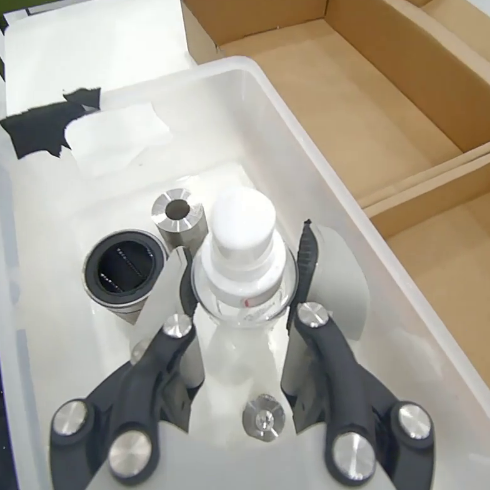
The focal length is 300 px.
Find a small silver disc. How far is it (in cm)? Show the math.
Location: (264, 417)
Edges: (255, 437), (273, 397)
Size in the image = sqrt((273 - 255)**2 + (437 - 397)**2) = 44 px
Real size ~ 2.5 cm
Depth = focal length * real size / size in the image = 300 * 2.5 / 44 = 17.0 cm
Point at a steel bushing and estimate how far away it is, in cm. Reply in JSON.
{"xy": [178, 219], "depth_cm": 22.2}
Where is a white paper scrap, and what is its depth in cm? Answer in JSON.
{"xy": [119, 137], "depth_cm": 22.5}
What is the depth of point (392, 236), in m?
0.27
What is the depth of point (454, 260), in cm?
25.6
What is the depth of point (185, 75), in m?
0.21
